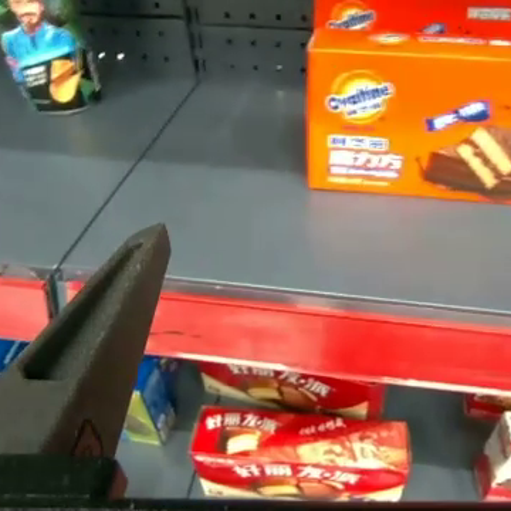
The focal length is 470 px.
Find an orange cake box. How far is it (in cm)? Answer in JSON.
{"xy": [450, 118], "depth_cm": 28.4}
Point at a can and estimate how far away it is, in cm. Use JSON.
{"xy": [37, 29], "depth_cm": 36.9}
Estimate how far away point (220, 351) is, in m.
0.274
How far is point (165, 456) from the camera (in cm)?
58.0
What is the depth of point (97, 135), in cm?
39.0
